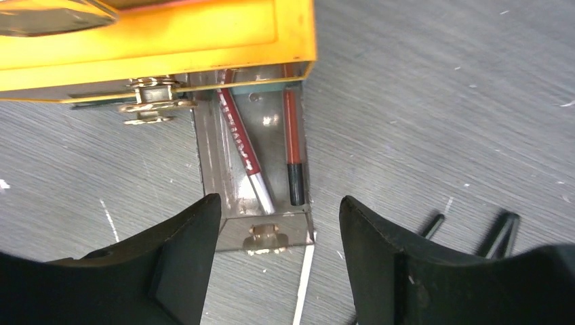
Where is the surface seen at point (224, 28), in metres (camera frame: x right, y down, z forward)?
(-0.024, -0.055, 0.116)

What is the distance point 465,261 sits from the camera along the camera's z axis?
2.53 inches

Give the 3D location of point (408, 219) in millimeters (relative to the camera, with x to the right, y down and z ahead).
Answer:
(120, 52, 282)

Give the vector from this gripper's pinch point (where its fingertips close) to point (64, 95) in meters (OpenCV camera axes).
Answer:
(-0.117, -0.056, 0.008)

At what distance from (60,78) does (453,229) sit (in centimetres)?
32.1

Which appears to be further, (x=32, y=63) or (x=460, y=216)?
(x=460, y=216)

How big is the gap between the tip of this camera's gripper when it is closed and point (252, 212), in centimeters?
13.9

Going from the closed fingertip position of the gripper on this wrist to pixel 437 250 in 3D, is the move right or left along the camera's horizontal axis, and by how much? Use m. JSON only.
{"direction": "right", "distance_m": 0.045}

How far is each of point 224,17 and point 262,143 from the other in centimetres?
16.1

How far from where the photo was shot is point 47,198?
28.4cm

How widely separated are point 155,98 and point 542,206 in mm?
347

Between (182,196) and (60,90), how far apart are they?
0.158 m

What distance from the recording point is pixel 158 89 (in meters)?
0.152

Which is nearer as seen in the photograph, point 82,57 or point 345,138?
point 82,57

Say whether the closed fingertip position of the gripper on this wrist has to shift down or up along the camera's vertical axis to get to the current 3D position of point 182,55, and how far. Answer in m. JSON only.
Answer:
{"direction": "up", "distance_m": 0.063}

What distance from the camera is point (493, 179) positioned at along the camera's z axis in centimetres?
27.4

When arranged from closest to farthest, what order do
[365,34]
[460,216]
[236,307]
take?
[365,34] → [460,216] → [236,307]

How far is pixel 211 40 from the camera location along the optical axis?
11.7cm

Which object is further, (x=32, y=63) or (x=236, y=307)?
(x=236, y=307)

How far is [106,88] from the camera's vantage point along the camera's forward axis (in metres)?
0.143

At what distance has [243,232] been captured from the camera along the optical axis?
25.3 centimetres

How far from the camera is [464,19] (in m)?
0.251

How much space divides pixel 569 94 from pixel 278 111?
0.262 meters

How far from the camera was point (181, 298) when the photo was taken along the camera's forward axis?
94mm

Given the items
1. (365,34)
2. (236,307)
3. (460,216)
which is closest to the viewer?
(365,34)

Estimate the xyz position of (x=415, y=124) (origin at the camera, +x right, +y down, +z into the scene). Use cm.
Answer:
(12.0, -3.8, 26.7)

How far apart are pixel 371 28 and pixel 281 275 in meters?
0.246
